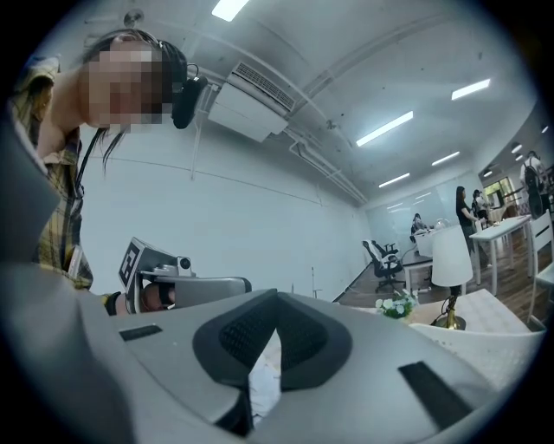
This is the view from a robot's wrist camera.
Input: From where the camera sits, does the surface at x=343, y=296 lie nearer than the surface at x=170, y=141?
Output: no
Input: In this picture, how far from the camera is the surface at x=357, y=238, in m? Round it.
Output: 4.0
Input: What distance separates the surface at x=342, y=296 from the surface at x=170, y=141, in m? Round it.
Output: 3.8
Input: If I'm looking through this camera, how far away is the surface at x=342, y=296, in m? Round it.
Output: 2.4
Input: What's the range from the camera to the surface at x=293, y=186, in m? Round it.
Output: 2.3
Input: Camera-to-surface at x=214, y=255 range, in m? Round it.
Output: 1.1
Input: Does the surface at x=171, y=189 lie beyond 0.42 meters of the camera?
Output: yes
